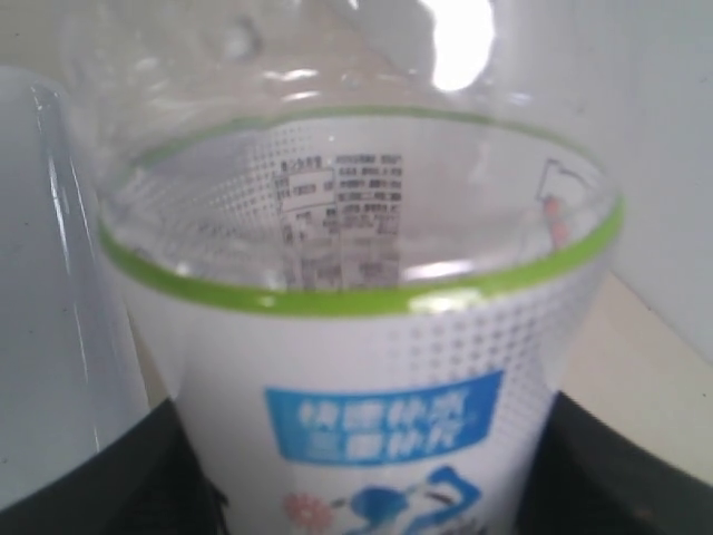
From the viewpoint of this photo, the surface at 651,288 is 365mm away.
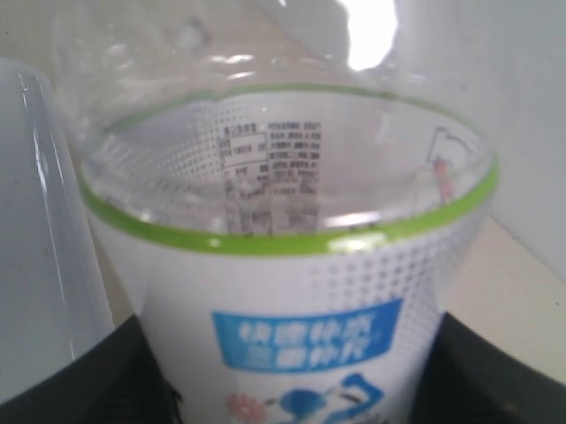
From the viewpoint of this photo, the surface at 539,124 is 336mm away.
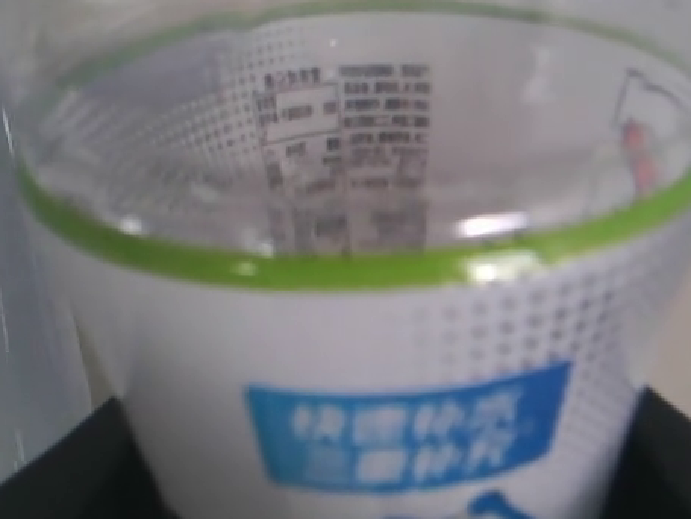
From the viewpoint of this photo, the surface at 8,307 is 211mm away.
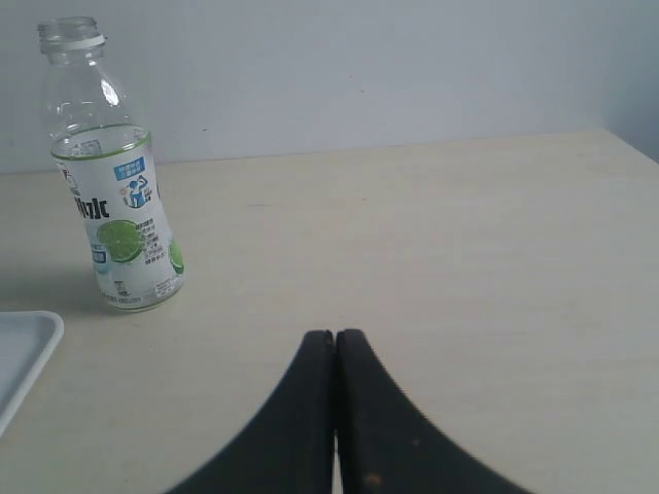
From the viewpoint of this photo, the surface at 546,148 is 672mm away.
